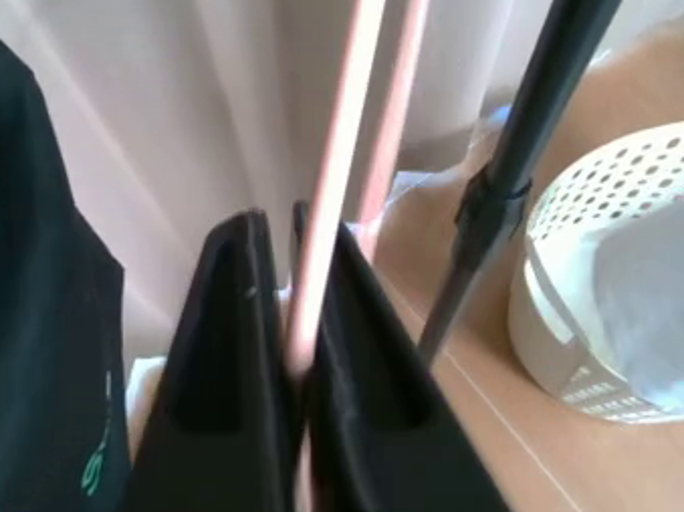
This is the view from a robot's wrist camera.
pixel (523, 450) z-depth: 110.5 cm
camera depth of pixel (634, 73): 129.3 cm
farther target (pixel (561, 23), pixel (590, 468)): pixel (590, 468)
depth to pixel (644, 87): 128.1 cm
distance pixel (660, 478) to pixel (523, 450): 19.3 cm
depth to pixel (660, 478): 108.1 cm
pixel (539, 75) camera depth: 31.2 cm
